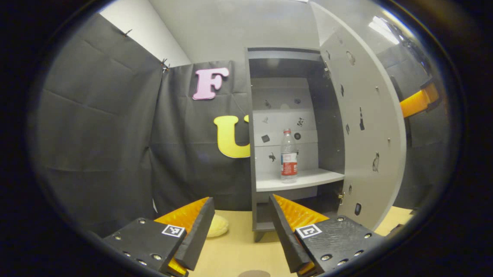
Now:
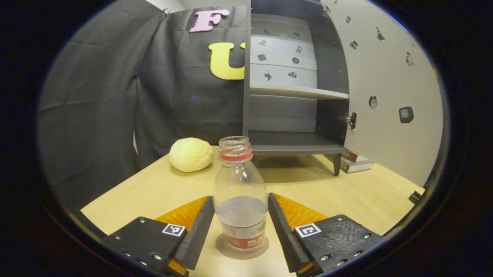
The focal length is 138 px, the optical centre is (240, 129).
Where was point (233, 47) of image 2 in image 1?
[237, 121]
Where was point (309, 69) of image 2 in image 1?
[310, 143]
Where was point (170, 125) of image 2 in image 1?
[185, 193]
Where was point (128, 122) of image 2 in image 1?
[145, 189]
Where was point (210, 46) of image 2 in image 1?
[215, 120]
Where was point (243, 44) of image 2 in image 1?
[246, 117]
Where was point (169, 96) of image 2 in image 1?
[182, 170]
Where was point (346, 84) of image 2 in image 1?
[342, 165]
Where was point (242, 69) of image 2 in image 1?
[247, 147]
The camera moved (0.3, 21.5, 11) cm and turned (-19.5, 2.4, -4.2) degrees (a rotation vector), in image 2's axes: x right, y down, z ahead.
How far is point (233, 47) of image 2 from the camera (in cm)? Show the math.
In image 1: (237, 121)
Lens distortion: too large to triangulate
Depth by eye ≈ 69.5 cm
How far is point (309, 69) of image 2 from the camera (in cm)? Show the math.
In image 1: (310, 143)
Lens distortion: too large to triangulate
Depth by eye ≈ 57.9 cm
